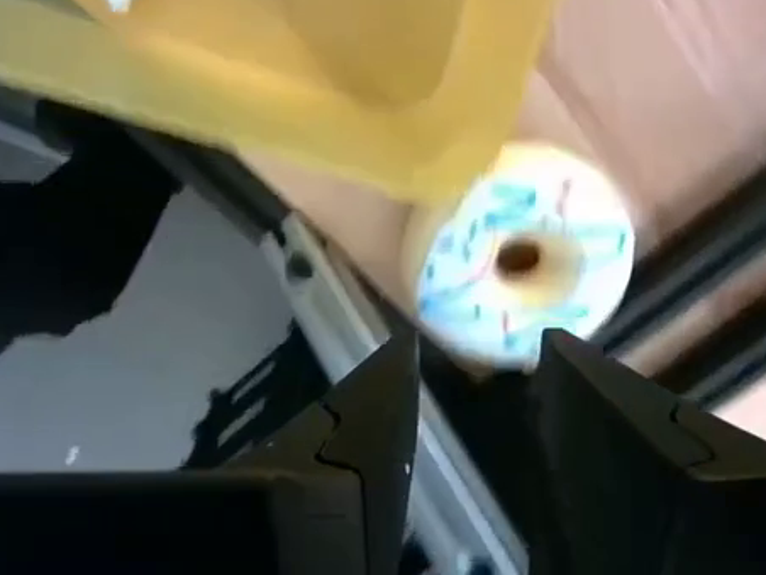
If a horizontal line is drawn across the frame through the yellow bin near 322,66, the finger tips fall below it.
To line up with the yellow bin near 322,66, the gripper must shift left.
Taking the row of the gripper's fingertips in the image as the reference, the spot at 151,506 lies below it.
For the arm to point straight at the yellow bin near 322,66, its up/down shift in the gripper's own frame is 5.4 cm up.
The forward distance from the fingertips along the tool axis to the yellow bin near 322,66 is 10.1 cm.
